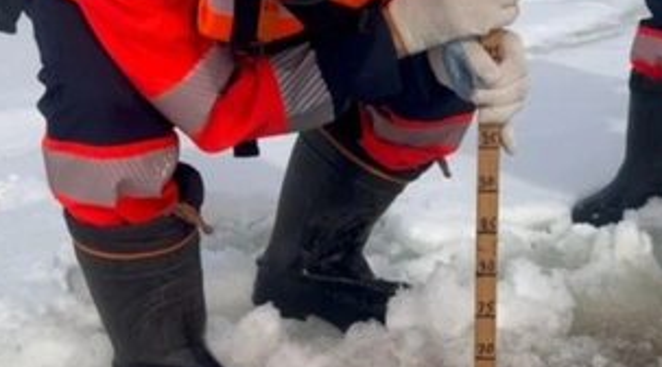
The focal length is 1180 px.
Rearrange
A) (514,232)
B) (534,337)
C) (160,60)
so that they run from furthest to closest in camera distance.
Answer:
1. (514,232)
2. (534,337)
3. (160,60)

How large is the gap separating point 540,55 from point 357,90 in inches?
102

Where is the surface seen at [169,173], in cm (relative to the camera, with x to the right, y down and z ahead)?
(-25, -1, 180)

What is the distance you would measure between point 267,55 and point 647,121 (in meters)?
1.04

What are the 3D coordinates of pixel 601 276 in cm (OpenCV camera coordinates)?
(51, 18, 221)

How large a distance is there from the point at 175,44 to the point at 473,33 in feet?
1.35

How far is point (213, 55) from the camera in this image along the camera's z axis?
1.68 m

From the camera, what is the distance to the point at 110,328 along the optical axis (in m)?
1.88

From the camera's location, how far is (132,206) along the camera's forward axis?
1791 mm

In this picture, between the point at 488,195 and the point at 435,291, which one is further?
the point at 435,291

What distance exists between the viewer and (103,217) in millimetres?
1793

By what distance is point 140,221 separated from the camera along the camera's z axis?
180 centimetres

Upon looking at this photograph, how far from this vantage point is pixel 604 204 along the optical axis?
2.48 meters

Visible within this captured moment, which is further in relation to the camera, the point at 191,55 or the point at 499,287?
the point at 499,287

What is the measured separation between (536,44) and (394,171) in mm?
2554

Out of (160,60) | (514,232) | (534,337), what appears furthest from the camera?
(514,232)

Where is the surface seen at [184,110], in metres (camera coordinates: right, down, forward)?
(-0.21, -0.10, 1.68)

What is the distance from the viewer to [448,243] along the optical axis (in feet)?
7.88

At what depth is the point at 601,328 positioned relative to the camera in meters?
2.07

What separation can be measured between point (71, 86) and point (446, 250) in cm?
94

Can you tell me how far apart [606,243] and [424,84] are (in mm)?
569

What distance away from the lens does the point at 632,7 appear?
5510 millimetres
